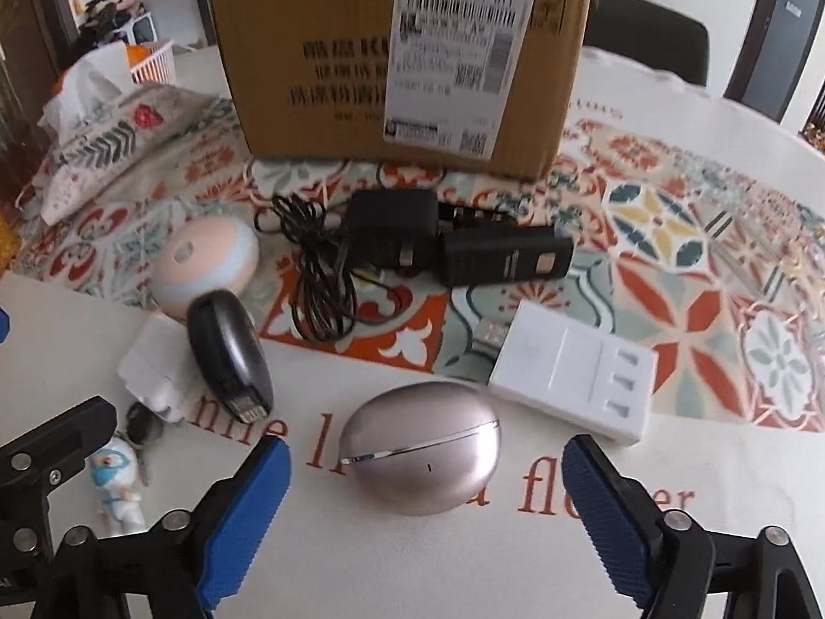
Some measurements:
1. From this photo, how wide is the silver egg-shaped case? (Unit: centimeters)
6.2 centimetres
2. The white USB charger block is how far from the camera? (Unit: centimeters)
16.6 centimetres
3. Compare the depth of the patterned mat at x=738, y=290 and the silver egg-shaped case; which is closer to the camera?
the silver egg-shaped case
